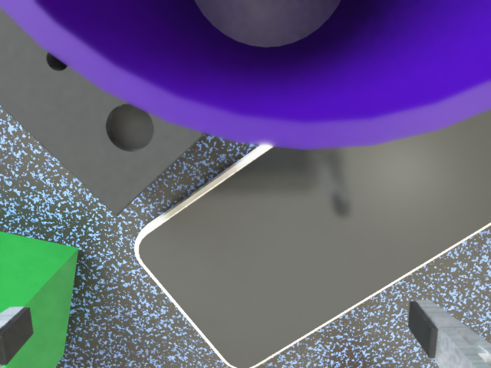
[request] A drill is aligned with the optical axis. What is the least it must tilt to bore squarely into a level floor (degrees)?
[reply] 15
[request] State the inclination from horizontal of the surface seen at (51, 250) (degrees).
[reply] 90
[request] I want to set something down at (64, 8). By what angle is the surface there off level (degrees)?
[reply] 83
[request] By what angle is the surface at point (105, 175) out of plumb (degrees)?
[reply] 90
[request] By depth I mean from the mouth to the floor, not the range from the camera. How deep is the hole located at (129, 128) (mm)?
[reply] 5
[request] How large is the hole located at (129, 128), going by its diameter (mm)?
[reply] 15
